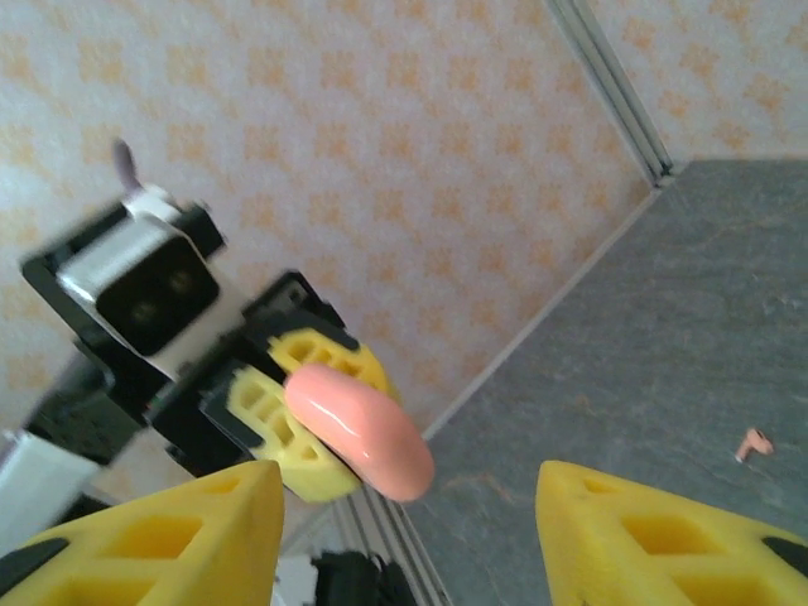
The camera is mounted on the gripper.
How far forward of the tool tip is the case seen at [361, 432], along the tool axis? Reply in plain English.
4.6 centimeters along the approach axis.

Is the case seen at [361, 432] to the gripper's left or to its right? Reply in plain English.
Should be left.

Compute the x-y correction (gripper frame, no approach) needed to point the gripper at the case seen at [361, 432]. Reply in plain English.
Go 1.4 centimeters to the left and 2.7 centimeters down.

